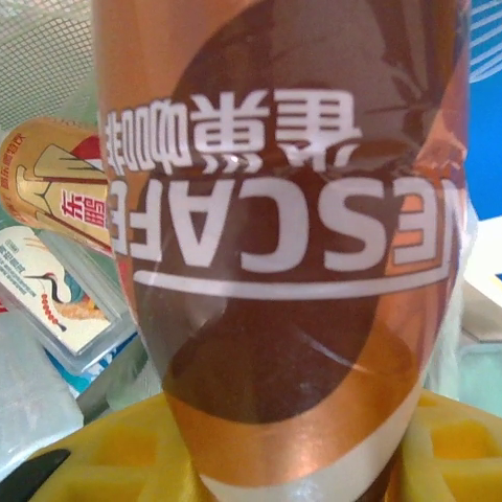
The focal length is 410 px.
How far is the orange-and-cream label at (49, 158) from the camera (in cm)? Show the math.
Real size ≈ 5.5 cm
Edge pixels: (47, 117), (53, 232)
Size in the image = √((53 − 47)² + (232 − 117)²) = 115 px
Depth = focal length × real size / size in the image = 410 × 5.5 / 115 = 19.6 cm
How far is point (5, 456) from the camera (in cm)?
21.4
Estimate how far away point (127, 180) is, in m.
0.062
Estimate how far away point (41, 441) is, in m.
0.220
